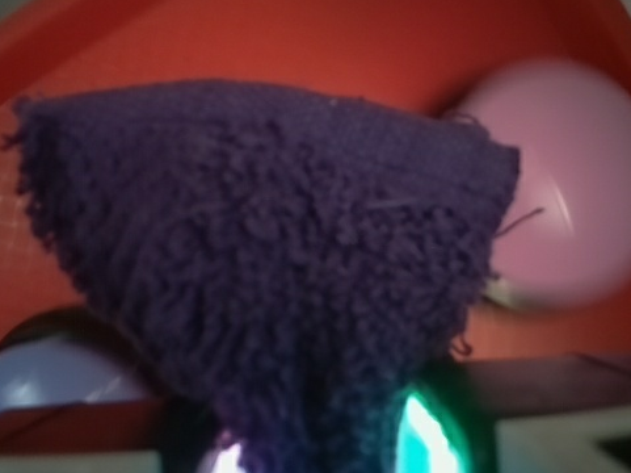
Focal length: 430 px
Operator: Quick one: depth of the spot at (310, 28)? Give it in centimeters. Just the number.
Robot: 16.1
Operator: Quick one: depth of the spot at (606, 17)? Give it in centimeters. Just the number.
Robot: 16.1
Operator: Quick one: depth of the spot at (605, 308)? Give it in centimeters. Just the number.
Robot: 16.3
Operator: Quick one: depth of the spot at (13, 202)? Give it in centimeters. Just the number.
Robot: 15.8
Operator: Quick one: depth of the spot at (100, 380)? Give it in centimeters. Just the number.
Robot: 12.5
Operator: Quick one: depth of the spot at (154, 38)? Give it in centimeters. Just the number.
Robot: 16.0
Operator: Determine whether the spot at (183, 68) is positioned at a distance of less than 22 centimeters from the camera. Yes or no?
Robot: yes
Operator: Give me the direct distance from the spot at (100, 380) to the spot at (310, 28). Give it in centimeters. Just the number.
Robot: 13.9
